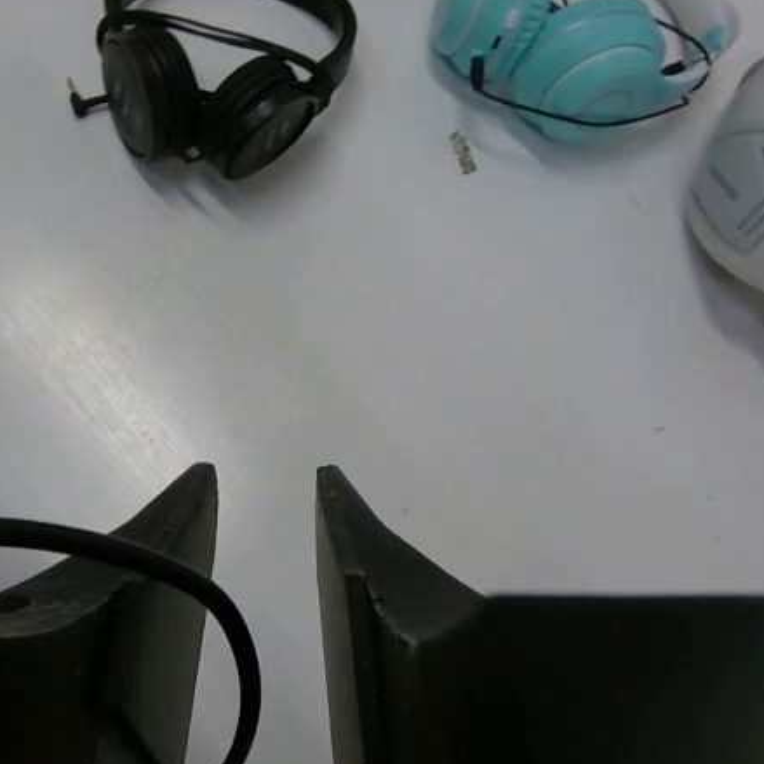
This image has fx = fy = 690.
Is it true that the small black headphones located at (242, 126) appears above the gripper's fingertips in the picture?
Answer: Yes.
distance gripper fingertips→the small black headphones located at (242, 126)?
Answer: 25.4 cm.
